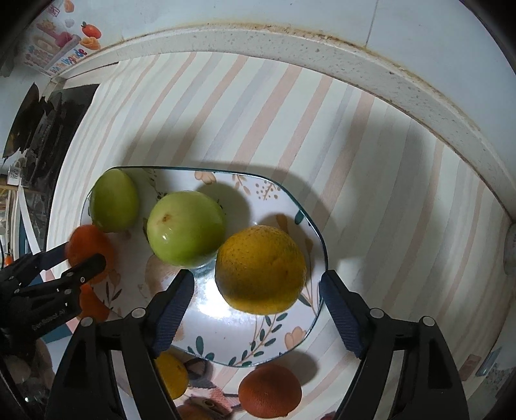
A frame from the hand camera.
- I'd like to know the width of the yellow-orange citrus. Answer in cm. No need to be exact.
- 5 cm.
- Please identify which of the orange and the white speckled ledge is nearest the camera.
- The white speckled ledge.
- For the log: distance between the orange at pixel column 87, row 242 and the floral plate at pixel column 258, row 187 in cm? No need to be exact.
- 17 cm.
